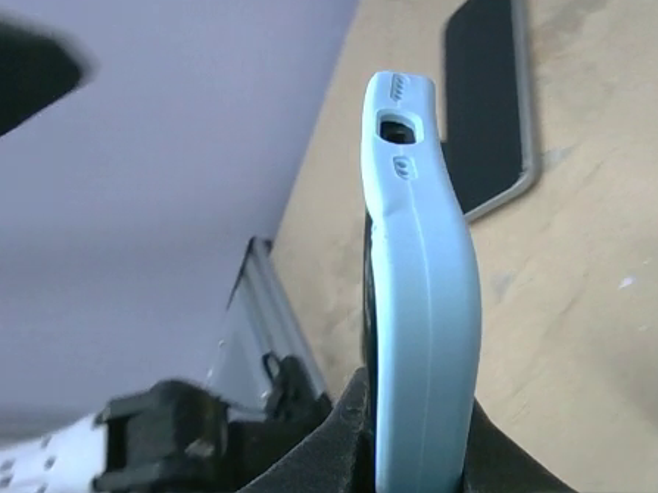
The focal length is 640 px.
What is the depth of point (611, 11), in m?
0.30
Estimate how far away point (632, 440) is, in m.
0.27
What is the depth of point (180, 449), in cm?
40.7
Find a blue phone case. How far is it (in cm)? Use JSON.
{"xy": [423, 323], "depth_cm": 7.2}
